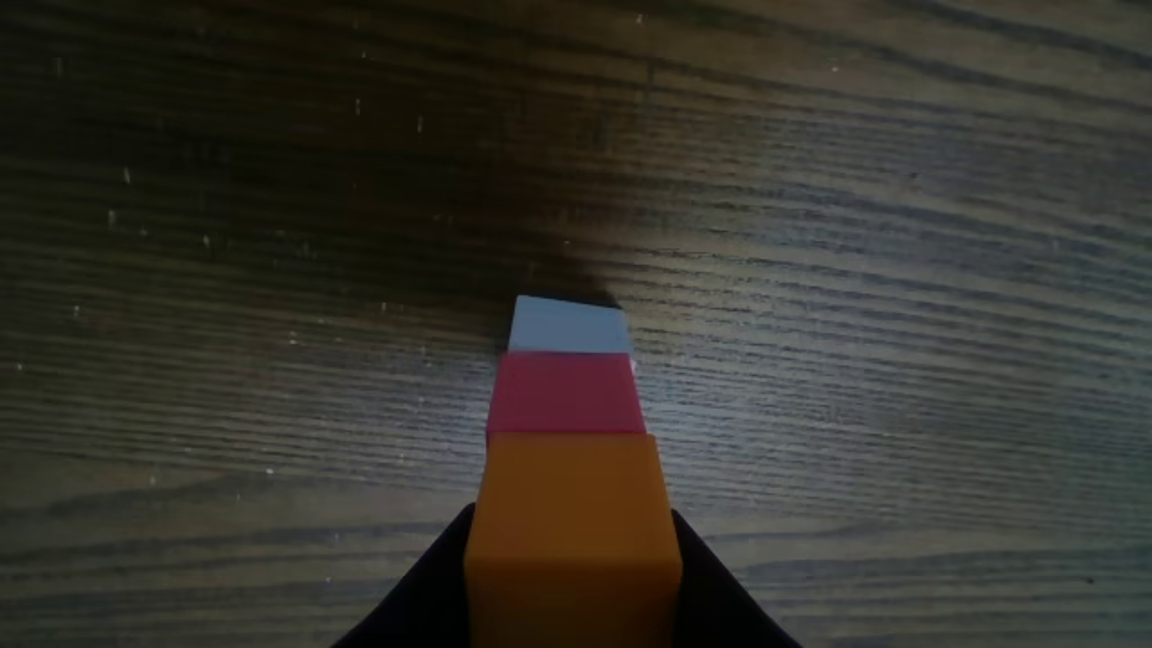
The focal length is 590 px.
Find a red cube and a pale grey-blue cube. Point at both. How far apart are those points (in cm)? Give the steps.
Red cube: at (562, 396), depth: about 10.2 cm
Pale grey-blue cube: at (571, 324), depth: about 13.1 cm
Offset across the image: about 1.3 cm
Depth offset = 13.1 - 10.2 = 2.9 cm
Distance = sqrt(offset across the image^2 + depth offset^2) = sqrt(1.3^2 + 2.9^2) = 3.2 cm
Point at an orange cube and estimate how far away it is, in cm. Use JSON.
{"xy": [573, 548], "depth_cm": 7.3}
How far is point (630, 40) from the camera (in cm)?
11.6
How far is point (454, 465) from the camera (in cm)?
15.7
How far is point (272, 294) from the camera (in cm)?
13.7
